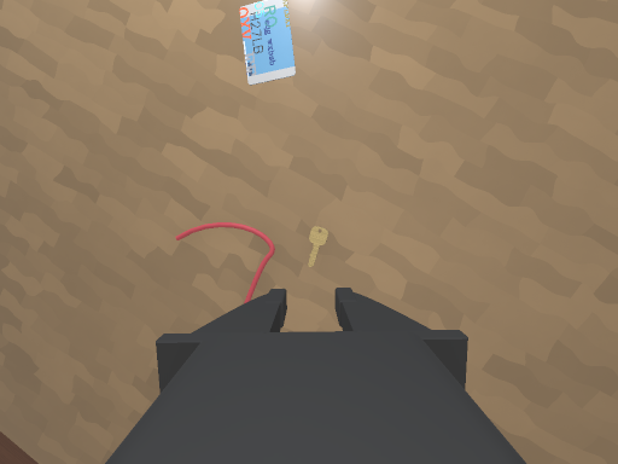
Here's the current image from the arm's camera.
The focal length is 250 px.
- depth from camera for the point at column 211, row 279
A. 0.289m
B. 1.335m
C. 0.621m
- A.
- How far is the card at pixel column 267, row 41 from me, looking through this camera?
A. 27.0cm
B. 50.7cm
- A.
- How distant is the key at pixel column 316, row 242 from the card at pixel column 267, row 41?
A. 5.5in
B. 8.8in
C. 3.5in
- B.
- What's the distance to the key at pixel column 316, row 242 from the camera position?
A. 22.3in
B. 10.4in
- B.
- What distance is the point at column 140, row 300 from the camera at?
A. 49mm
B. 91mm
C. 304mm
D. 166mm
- C.
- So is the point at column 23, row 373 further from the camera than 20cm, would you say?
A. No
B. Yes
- B.
